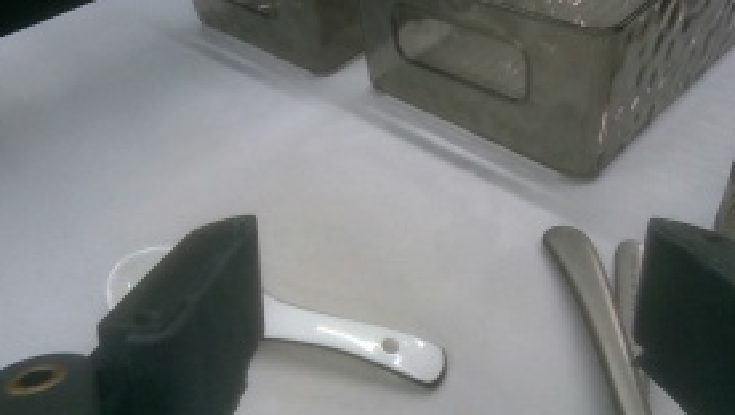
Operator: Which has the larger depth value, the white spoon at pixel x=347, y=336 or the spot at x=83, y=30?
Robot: spot at x=83, y=30
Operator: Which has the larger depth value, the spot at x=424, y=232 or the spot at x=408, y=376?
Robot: spot at x=424, y=232
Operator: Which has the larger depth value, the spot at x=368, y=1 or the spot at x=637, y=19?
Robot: spot at x=368, y=1
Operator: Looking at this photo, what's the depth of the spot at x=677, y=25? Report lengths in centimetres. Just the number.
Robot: 25.2
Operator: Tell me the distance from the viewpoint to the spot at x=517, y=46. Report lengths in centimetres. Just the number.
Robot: 24.3
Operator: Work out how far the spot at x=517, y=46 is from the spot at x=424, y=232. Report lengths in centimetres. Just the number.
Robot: 9.0
